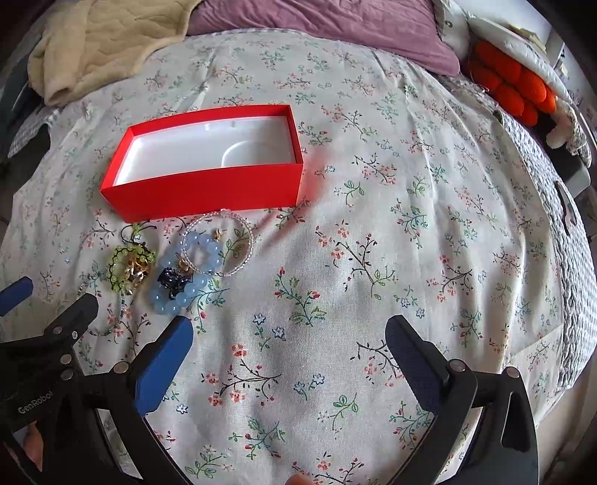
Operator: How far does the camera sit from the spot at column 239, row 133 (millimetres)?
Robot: 207 mm
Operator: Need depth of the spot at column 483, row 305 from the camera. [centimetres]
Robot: 17.8 cm
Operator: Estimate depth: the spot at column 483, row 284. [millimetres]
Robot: 189 mm
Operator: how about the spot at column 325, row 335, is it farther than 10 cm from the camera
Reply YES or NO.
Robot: YES
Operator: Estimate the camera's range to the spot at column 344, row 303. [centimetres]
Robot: 18.1 cm
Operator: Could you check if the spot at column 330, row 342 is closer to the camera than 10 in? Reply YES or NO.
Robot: YES
